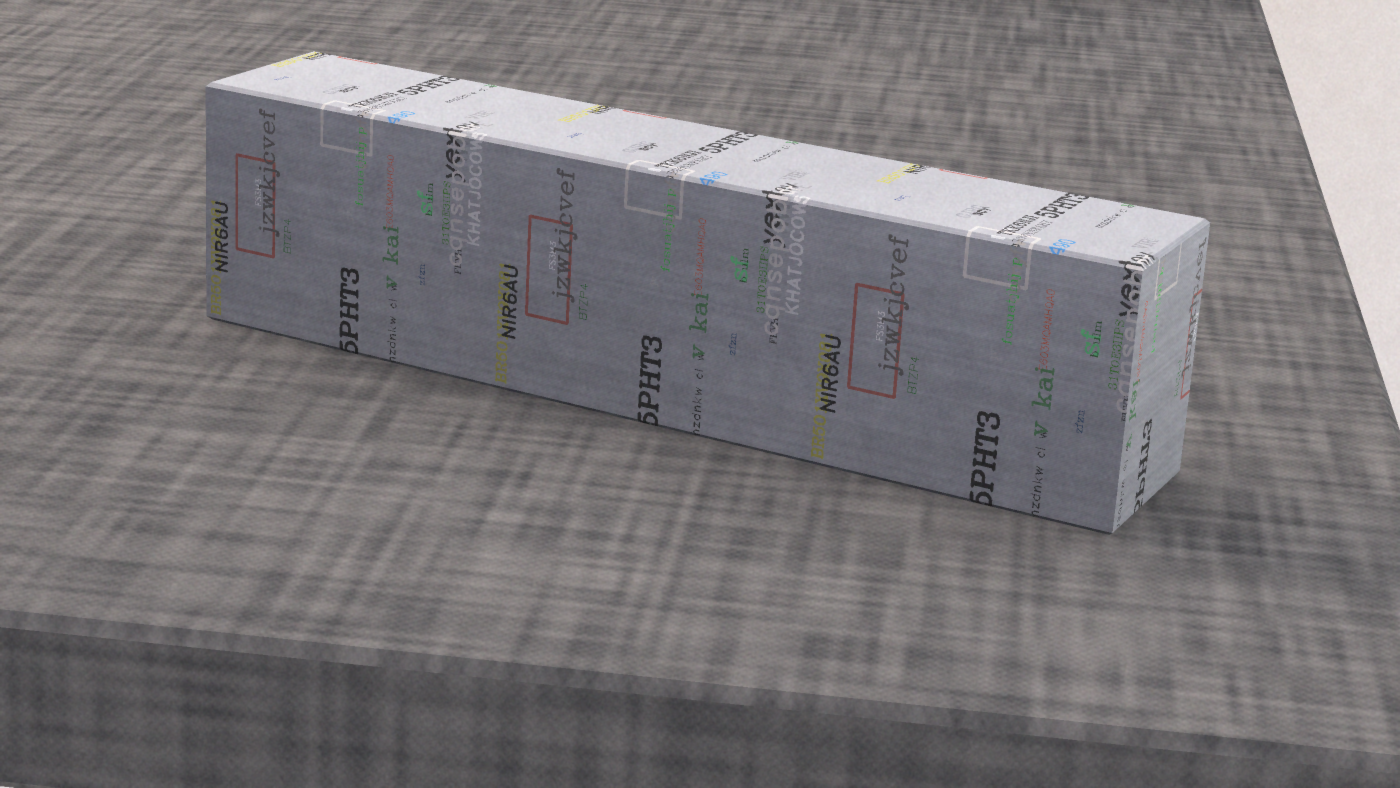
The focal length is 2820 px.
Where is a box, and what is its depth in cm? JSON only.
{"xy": [712, 281], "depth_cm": 49.9}
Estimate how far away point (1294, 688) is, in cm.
42.4
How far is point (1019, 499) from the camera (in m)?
0.48
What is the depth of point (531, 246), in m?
0.52
